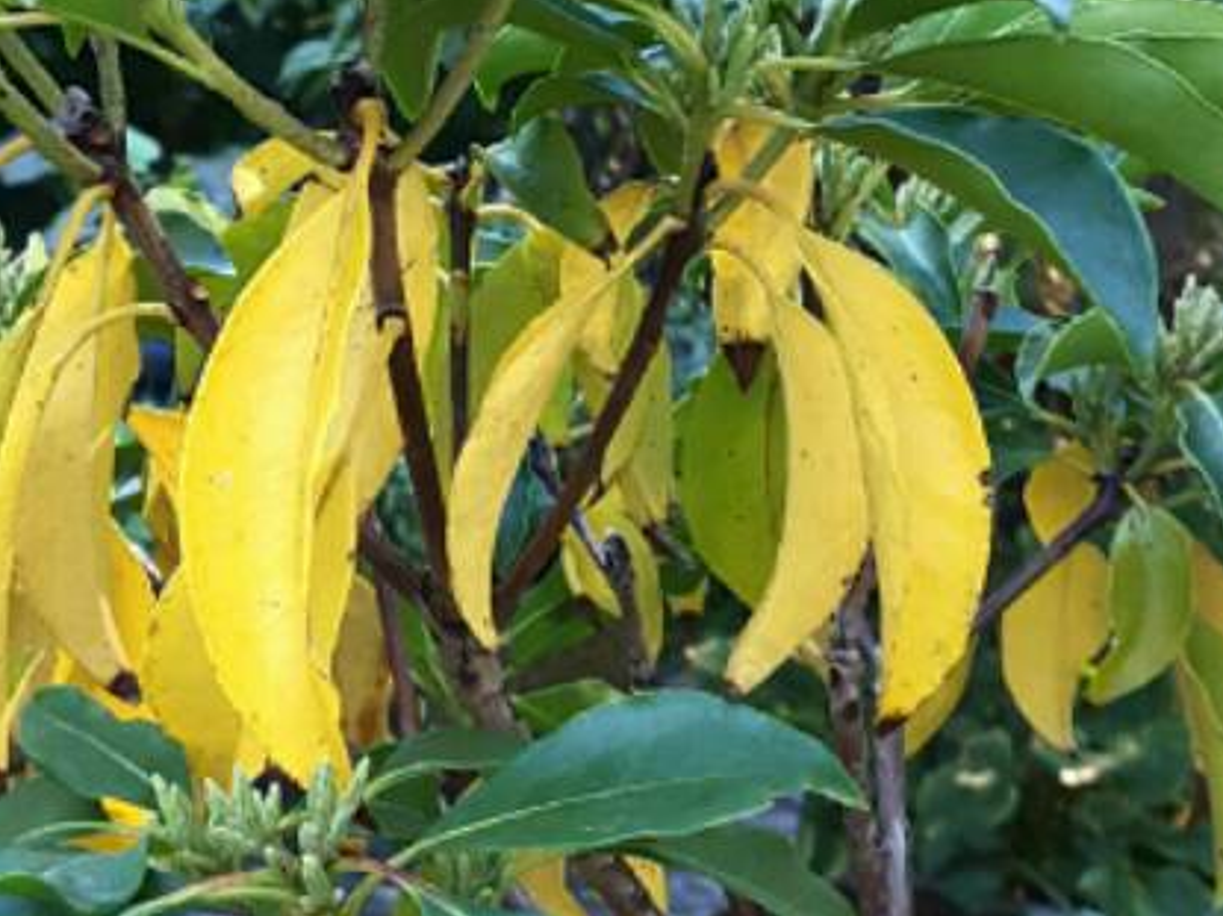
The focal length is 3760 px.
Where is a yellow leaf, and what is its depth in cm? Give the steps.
Location: (272, 478)
Edge pixels: (266, 755), (372, 131)
Apparent span = √((372 − 266)² + (755 − 131)²) = 633 px
Real span ≈ 13.3 cm
Distance from the camera = focal length × real span / apparent span = 3760 × 13.3 / 633 = 79.0 cm
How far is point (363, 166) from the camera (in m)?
0.829
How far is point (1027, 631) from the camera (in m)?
1.129
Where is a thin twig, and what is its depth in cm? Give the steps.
Location: (605, 419)
Edge pixels: (502, 617), (694, 207)
Apparent span = √((694 − 502)² + (617 − 207)²) = 453 px
Real span ≈ 10.8 cm
Distance from the camera = focal length × real span / apparent span = 3760 × 10.8 / 453 = 89.6 cm
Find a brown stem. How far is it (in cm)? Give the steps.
Location: (405, 357)
Edge pixels: (378, 160), (437, 564)
Apparent span = √((437 − 378)² + (564 − 160)²) = 408 px
Real span ≈ 9.3 cm
Distance from the camera = focal length × real span / apparent span = 3760 × 9.3 / 408 = 85.7 cm
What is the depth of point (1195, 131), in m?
0.803
